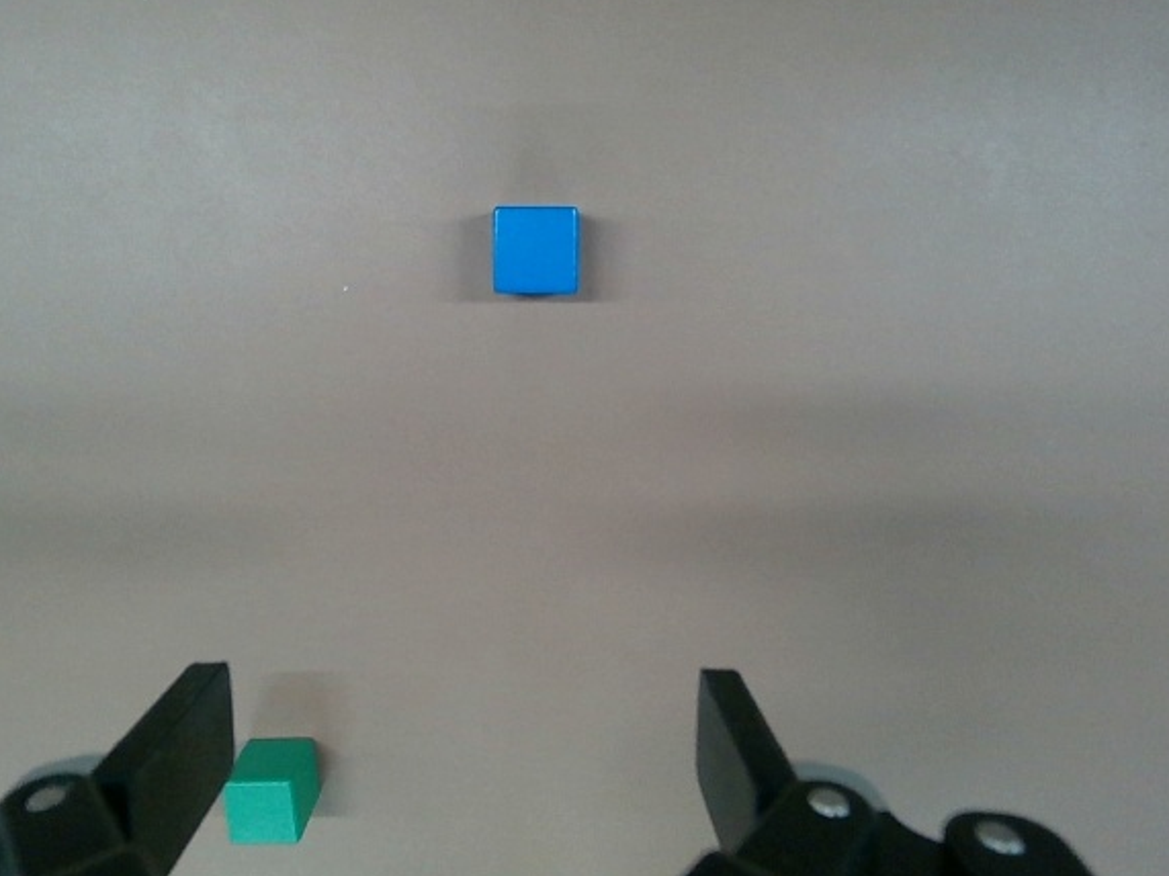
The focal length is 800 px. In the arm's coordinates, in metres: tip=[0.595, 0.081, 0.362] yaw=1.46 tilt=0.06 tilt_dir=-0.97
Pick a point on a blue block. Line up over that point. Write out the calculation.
Blue block: pixel (535, 238)
Spot straight below the gripper: (529, 404)
Offset right in the image: about 0.006 m
Offset up in the image: about 0.105 m
Image right, in the arm's axes = (cos(yaw), sin(yaw)) = (cos(1.46), sin(1.46)) = (0.111, 0.994)
Image up, in the arm's axes = (-sin(yaw), cos(yaw)) = (-0.994, 0.111)
Move = offset right * image right + offset up * image up = 0.006 * (0.111, 0.994) + 0.105 * (-0.994, 0.111) = (-0.104, 0.018) m
Target = tip + move = (0.595, 0.081) + (-0.104, 0.018) = (0.491, 0.099) m
Length of the move = sqrt((-0.104)^2 + 0.018^2) = 0.106 m
Lined up already (within 0.02 m)? 0.106 >= 0.02, so no
